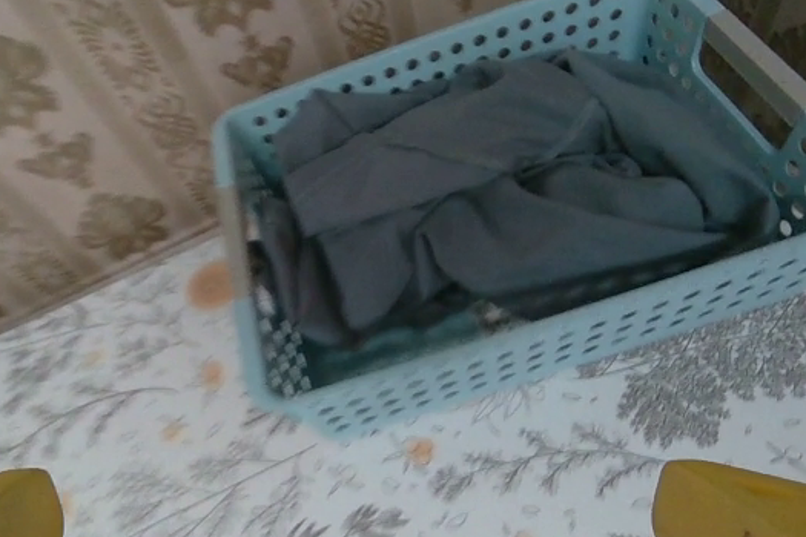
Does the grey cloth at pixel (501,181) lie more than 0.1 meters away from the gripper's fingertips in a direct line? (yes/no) yes
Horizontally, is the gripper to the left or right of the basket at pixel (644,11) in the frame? left
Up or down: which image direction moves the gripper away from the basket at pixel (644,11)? down
